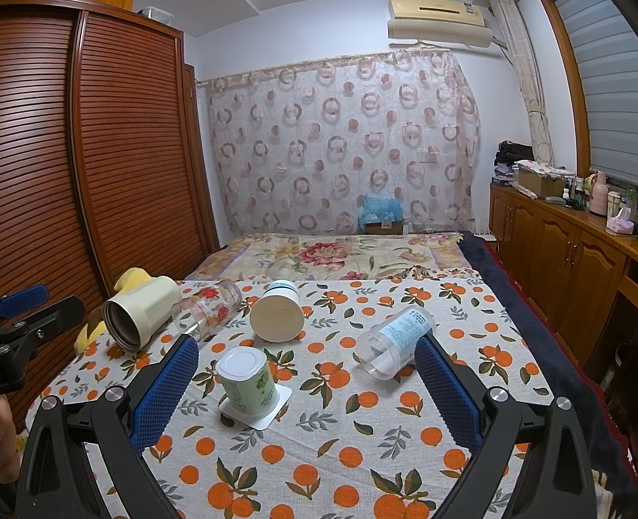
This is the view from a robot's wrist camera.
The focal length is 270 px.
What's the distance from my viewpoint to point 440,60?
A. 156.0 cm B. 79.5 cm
A
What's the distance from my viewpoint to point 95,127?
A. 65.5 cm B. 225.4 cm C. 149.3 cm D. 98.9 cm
A
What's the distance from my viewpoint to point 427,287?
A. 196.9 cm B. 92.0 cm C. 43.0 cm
C
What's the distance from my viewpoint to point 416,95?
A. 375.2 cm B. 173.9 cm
B
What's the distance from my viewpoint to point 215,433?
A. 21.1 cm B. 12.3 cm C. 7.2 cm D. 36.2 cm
A
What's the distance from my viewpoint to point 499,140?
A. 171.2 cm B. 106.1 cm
A
